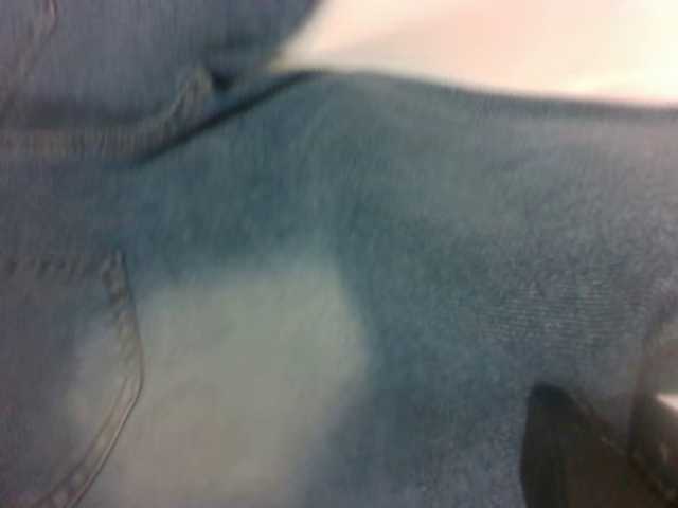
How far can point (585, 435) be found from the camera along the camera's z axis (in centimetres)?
10.2

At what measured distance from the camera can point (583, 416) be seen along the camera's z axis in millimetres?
109

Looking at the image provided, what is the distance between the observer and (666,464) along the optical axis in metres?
0.110

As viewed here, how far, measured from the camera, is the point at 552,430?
0.110 metres

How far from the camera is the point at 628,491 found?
8.7 centimetres

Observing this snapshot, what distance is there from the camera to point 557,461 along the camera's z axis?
4.04 inches

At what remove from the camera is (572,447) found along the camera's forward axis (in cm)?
10.0
